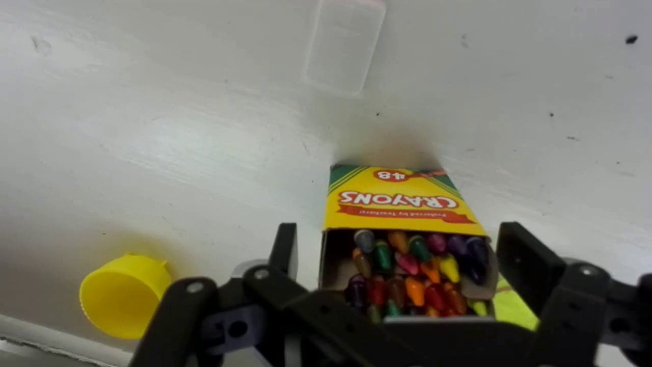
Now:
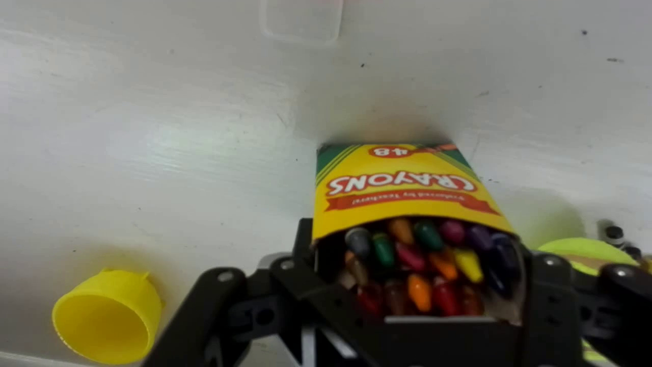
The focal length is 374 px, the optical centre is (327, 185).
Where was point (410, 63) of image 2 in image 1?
[415, 118]
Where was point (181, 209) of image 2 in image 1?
[206, 209]
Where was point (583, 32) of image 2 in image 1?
[551, 114]
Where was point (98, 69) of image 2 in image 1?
[162, 86]
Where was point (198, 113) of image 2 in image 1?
[237, 133]
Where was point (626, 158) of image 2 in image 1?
[577, 215]
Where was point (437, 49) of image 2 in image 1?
[437, 110]
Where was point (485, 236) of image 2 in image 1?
moved
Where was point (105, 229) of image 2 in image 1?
[136, 218]
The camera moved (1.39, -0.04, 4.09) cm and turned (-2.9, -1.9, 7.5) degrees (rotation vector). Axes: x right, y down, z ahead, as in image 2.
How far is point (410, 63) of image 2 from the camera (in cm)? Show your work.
Match in image 1: (415, 118)
Lens distortion: small
Corrected for the turn = (415, 118) rotated by (2.9, 1.9, -7.5) degrees = (418, 86)
Parallax in y = 86 − 63 = 23 px
Pixels from centre = 86 − 185 = -99 px
Depth = (focal length × move down − pixels from centre × move ahead) / parallax = (374 × (-0.04) − (-99) × 4.09) / 23 = (-14.96 − (-404.91)) / 23 = 389.95 / 23 = 17.0 cm
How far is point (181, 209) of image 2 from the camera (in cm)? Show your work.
Match in image 1: (206, 209)
Lens distortion: small
Corrected for the turn = (206, 209) rotated by (2.9, 1.9, -7.5) degrees = (223, 205)
Parallax in x = 223 − 181 = 42 px
Pixels from centre = 223 − 327 = -104 px
Depth = (focal length × move right − pixels from centre × move ahead) / parallax = (374 × 1.39 − (-104) × 4.09) / 42 = (519.86 − (-425.36)) / 42 = 945.22 / 42 = 22.5 cm
